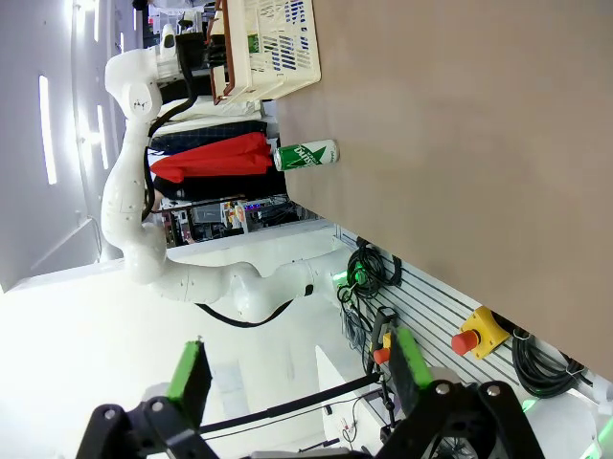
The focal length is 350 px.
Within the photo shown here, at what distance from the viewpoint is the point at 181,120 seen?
1.90 m

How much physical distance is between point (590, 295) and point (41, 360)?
2570mm

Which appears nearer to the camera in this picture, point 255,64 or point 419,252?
point 419,252

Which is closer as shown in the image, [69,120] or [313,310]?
[313,310]

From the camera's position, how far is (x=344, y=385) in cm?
72.6

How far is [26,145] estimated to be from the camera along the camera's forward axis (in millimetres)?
2211

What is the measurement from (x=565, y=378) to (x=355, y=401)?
764mm

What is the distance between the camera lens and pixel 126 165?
0.74 m

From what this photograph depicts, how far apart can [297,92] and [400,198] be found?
0.51 m

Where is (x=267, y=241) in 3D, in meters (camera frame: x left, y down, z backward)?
(0.241, 0.034, -2.165)

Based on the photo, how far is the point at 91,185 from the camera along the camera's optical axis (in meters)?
4.05

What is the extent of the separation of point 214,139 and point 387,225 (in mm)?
1669

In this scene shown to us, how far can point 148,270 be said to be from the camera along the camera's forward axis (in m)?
0.82

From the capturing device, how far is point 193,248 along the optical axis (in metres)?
2.11

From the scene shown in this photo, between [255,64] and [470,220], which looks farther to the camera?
[255,64]

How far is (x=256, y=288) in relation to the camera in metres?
0.99

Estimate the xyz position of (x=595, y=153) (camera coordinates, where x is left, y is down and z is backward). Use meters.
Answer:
(-0.258, -0.074, -0.222)
